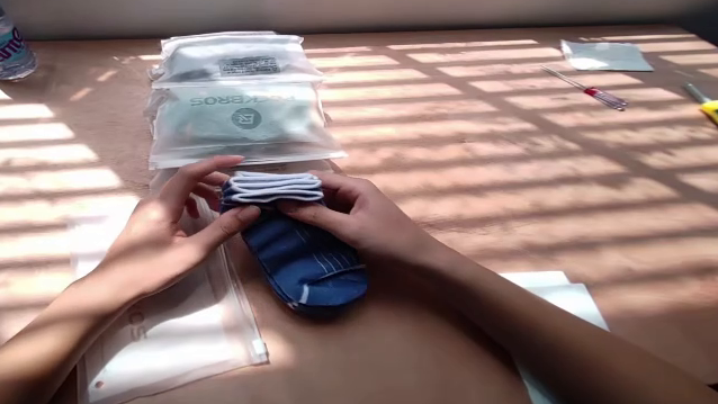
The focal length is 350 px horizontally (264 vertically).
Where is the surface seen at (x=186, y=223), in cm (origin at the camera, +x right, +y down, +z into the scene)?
(-15.9, 3.0, 31.5)

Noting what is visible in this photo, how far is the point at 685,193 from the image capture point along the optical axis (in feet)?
1.81

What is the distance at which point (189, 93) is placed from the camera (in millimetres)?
320

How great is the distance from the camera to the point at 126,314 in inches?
11.32

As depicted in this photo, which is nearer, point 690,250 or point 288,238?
point 288,238

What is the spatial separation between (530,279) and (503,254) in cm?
3.3

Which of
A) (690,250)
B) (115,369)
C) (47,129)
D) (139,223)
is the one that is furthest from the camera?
(690,250)

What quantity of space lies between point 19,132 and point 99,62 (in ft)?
0.58

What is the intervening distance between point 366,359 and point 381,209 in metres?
0.16

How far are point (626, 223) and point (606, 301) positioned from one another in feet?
0.39

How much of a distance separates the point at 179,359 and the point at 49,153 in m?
0.30

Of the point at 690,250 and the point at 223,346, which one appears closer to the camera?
the point at 223,346

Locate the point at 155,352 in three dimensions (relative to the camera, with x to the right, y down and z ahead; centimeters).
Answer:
(-16.1, 15.7, 28.7)

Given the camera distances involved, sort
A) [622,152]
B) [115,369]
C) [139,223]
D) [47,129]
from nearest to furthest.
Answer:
1. [139,223]
2. [115,369]
3. [47,129]
4. [622,152]

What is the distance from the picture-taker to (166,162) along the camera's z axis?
0.985ft

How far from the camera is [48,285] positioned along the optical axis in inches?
10.80

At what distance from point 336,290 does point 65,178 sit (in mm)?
308

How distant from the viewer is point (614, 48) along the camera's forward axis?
26.80 inches

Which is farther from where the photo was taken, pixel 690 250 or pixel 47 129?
pixel 690 250

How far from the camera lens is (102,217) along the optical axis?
1.019ft

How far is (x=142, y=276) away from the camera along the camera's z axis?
0.24 m

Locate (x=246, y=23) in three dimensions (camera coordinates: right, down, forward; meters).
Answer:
(-0.167, -0.371, 0.477)

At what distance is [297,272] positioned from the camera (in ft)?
1.03
